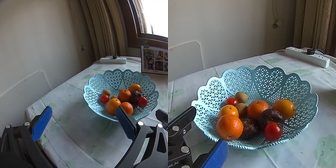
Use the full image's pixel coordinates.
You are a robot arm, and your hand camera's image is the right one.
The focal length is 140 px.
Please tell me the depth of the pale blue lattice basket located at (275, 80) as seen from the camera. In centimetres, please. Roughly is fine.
31 cm
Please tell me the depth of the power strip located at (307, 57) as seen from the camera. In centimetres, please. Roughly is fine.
48 cm
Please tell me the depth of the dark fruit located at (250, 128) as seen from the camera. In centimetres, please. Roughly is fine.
20 cm
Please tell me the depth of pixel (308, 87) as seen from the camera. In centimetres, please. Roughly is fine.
24 cm
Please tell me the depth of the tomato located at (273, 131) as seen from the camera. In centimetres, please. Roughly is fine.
18 cm
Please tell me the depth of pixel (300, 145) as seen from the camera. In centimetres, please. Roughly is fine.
19 cm
